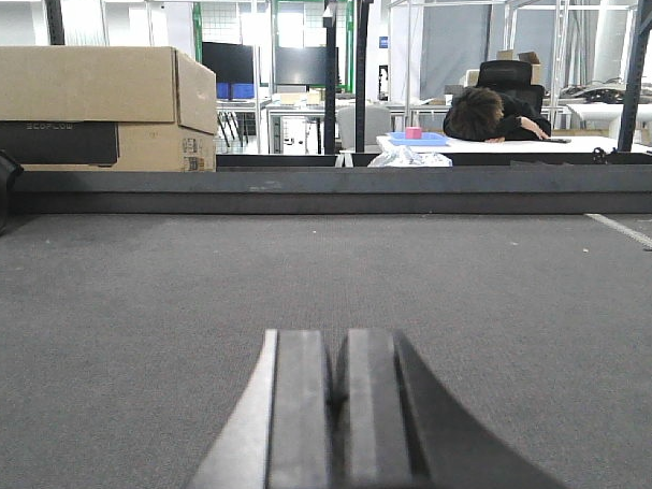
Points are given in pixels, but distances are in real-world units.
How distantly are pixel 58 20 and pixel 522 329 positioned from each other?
6.234 ft

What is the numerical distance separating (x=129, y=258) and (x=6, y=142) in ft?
1.362

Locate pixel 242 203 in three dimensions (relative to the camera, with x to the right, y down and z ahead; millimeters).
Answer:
(-147, -72, 933)

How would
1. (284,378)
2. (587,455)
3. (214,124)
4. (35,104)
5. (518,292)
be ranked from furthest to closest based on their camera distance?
(214,124)
(35,104)
(518,292)
(587,455)
(284,378)

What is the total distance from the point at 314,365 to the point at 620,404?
0.382 meters

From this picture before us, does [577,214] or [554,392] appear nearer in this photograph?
[554,392]

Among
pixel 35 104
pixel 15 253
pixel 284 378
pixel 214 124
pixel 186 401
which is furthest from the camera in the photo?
pixel 214 124

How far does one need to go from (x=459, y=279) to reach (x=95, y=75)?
27.47 inches

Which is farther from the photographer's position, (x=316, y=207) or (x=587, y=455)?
(x=316, y=207)

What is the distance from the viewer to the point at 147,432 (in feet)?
1.212

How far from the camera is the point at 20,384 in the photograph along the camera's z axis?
43.1 centimetres

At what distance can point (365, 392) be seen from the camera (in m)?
0.090

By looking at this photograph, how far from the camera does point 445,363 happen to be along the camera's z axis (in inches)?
17.81

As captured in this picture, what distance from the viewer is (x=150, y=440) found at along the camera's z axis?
14.24 inches

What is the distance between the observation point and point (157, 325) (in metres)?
0.528

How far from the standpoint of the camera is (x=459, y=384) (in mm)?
423

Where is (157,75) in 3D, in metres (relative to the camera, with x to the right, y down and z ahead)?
(-0.287, -0.288, 0.901)

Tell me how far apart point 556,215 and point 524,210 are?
5.3cm

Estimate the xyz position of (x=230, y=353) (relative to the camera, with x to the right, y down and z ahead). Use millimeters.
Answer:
(-84, 95, 472)

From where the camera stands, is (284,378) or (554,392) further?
(554,392)

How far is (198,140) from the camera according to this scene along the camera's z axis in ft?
3.371

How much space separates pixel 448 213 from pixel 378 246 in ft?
0.737

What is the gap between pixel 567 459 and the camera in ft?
1.120
